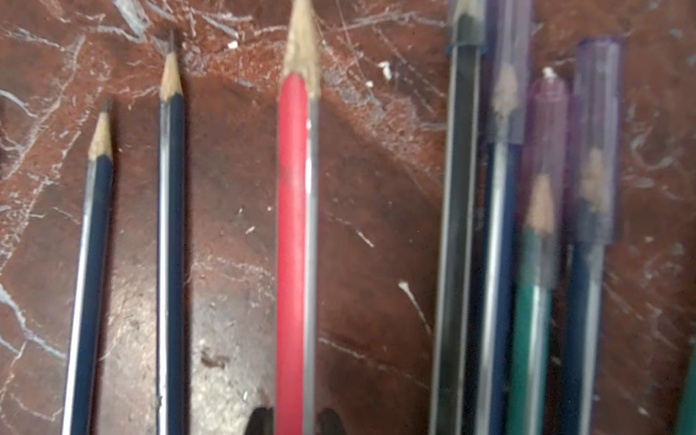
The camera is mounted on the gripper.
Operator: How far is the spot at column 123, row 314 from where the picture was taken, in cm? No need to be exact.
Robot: Approximately 13 centimetres
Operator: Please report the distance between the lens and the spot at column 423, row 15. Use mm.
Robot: Approximately 124 millimetres
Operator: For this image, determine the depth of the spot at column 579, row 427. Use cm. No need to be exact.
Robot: Approximately 12 centimetres
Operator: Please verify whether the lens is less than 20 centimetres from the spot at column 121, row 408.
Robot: Yes
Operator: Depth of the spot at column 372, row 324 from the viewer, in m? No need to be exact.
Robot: Approximately 0.13 metres
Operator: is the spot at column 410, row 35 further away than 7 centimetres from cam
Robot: Yes
